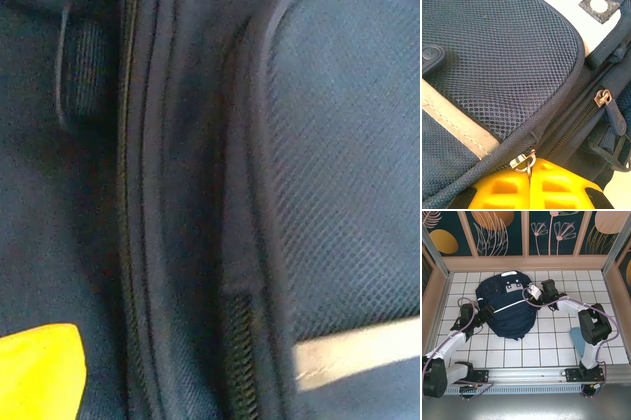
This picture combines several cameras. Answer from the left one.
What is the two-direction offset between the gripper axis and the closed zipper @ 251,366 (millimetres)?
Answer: left: 1, down: 24
